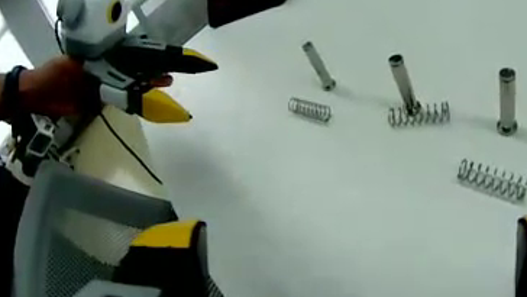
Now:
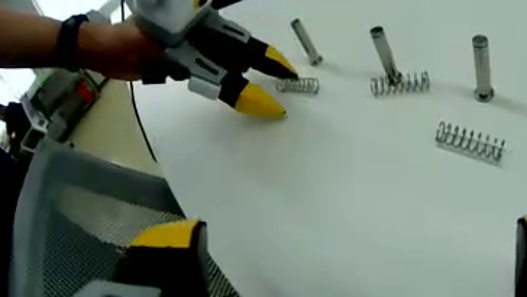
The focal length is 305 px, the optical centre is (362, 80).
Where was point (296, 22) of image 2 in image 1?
[307, 45]
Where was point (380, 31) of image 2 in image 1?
[399, 59]
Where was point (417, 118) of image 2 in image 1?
[436, 151]
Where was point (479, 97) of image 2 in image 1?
[502, 131]
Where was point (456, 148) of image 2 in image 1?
[479, 186]
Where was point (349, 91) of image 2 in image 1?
[364, 120]
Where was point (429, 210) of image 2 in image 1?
[449, 252]
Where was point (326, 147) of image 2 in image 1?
[340, 181]
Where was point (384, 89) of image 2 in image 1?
[402, 119]
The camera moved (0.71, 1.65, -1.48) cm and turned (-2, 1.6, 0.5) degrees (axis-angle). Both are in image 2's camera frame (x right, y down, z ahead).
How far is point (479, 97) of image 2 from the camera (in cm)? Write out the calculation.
Same point in image 1: (502, 131)
Lens distortion: too large to triangulate
Depth ≈ 23.6 cm
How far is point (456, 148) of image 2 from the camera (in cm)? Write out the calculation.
Same point in image 1: (479, 186)
Lens distortion: too large to triangulate
Depth ≈ 21.2 cm
